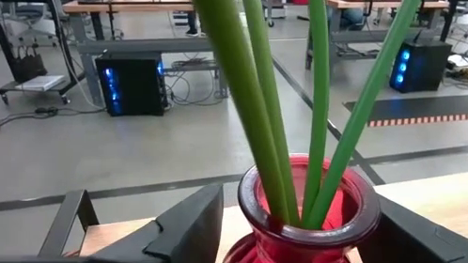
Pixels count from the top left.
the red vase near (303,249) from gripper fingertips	4 cm
